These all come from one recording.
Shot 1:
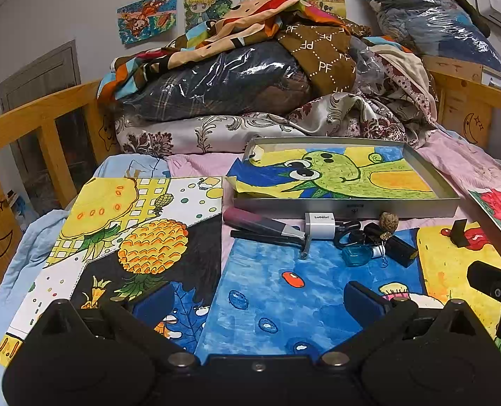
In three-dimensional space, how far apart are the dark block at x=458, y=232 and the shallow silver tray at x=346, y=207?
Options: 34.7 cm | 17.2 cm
17.2 cm
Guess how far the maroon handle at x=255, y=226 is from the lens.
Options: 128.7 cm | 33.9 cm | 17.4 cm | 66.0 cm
33.9 cm
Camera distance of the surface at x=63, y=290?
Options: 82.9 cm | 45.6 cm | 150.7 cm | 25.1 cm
25.1 cm
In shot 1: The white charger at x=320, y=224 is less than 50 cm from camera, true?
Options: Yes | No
Yes
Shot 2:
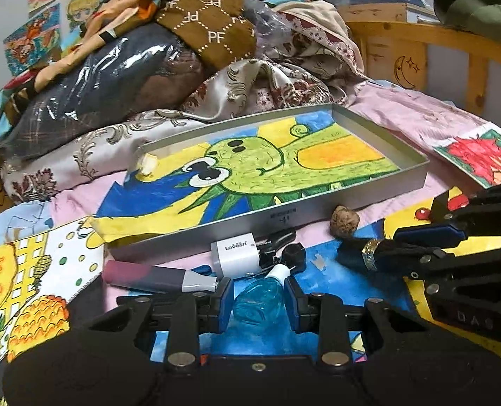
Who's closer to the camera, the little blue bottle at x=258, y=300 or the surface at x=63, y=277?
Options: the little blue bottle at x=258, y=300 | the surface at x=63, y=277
the little blue bottle at x=258, y=300
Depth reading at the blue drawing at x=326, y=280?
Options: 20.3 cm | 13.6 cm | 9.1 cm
20.3 cm
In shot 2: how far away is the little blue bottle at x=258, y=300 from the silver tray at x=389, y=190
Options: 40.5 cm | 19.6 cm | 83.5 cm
19.6 cm
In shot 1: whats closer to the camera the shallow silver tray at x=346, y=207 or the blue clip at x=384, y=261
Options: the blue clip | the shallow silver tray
the blue clip
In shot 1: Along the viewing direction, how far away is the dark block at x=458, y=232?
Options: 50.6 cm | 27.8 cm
27.8 cm
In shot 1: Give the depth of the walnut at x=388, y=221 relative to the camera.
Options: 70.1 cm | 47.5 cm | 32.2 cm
32.2 cm
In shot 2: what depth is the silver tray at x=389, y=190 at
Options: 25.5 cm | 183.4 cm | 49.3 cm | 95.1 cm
25.5 cm
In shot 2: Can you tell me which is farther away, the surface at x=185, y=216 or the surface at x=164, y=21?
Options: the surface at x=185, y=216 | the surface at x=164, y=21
the surface at x=164, y=21
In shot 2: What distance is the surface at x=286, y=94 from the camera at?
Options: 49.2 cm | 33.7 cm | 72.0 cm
49.2 cm
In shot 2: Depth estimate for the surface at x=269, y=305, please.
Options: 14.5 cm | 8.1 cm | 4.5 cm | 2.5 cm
14.5 cm
